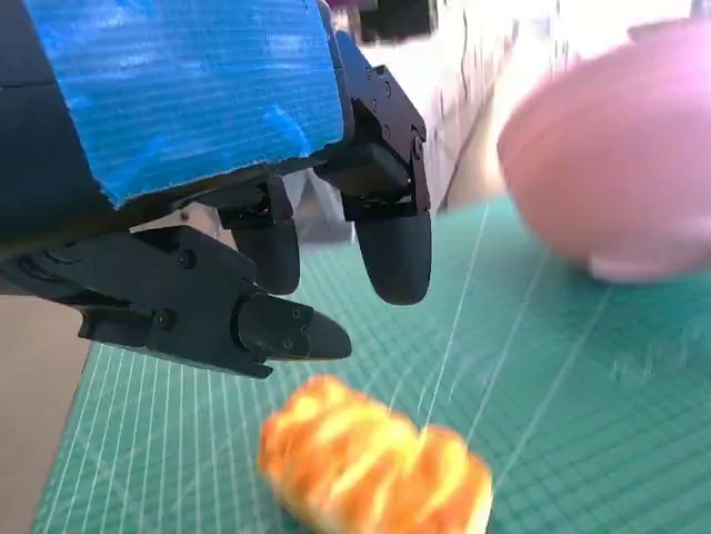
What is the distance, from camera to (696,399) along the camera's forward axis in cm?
23.0

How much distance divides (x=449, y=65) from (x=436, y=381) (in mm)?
1761

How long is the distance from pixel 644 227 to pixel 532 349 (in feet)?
0.331

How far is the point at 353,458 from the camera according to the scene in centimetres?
17.6

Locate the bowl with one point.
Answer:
[617, 166]

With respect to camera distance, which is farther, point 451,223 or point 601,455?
point 451,223

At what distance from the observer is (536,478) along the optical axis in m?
0.208

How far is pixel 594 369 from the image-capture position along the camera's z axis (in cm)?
26.0

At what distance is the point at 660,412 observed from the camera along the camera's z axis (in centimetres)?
22.8

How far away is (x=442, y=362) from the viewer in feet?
0.938

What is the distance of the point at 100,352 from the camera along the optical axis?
1.148 ft

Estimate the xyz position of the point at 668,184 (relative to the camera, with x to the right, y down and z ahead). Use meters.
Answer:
(0.176, -0.048, 0.242)

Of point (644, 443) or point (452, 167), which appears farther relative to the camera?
point (452, 167)

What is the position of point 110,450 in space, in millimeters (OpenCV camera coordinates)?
(-148, 109, 262)

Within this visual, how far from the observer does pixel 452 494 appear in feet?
0.526

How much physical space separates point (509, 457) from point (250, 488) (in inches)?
5.29

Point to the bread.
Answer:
(373, 467)

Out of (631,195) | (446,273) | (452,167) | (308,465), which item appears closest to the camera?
(308,465)

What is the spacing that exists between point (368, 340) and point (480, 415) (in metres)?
0.098
